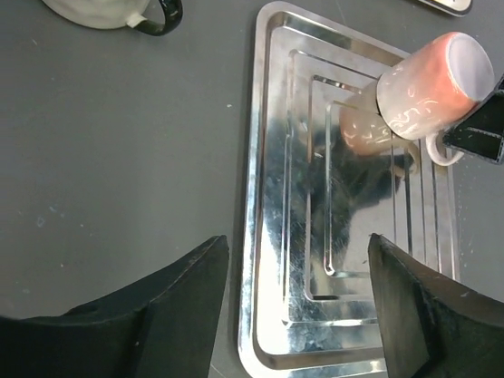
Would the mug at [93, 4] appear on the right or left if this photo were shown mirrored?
Right
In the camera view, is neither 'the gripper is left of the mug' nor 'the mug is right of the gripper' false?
No
